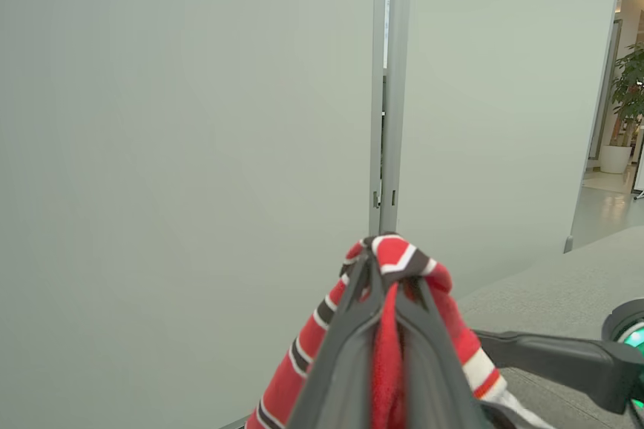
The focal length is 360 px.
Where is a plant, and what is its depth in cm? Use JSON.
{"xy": [633, 84], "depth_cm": 386.9}
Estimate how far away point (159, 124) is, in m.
0.49
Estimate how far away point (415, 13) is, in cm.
72.7
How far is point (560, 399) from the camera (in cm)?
43.9
